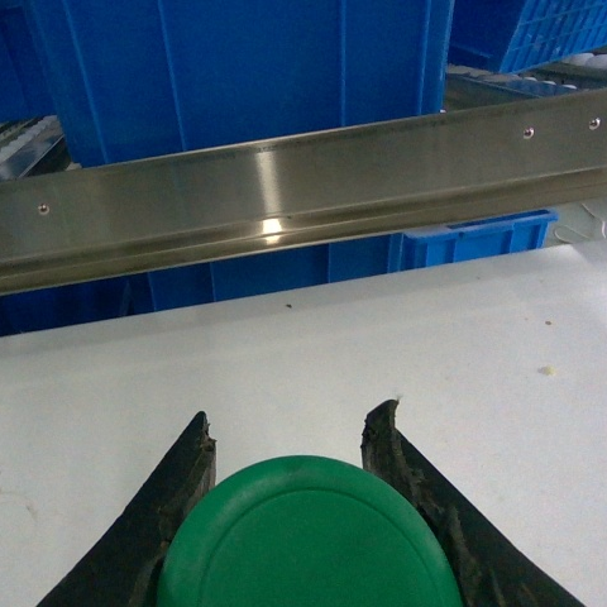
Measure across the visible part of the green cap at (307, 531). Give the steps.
Actual span ≈ 3.4 cm
Edges: (178, 531), (430, 531)
Span in the image = 430 − 178 = 252 px
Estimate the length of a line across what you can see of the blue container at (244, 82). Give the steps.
Actual span ≈ 31.5 cm
Edges: (49, 82), (443, 82)
Span in the image = 443 − 49 = 394 px
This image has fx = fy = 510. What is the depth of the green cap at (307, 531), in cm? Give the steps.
Distance = focal length × actual span ÷ span in the image = 510 × 3.4 ÷ 252 = 6.9 cm
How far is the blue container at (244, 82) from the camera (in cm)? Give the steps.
Distance = focal length × actual span ÷ span in the image = 510 × 31.5 ÷ 394 = 40.8 cm
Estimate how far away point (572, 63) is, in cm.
71.0
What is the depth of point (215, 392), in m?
0.442
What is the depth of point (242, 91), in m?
0.400
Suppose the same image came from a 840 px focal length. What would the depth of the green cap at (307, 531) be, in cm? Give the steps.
Distance = focal length × actual span ÷ span in the image = 840 × 3.4 ÷ 252 = 11.3 cm
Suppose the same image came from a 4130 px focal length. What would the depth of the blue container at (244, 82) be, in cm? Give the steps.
Distance = focal length × actual span ÷ span in the image = 4130 × 31.5 ÷ 394 = 330.2 cm
